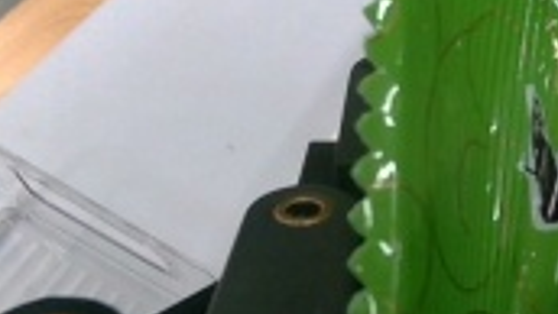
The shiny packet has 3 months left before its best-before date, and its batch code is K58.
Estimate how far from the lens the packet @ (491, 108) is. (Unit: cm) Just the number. 6.9
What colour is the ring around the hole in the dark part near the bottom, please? The ring is a gold or brass colour.
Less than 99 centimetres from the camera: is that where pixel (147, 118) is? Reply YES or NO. YES
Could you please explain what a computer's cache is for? A cache keeps frequently used data close at hand so that it can be reached more quickly.
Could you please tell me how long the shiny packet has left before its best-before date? 3 months
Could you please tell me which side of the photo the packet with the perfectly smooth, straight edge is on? Right side, but its edge is jagged.
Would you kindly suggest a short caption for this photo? Shiny packet beside dark gripper parts
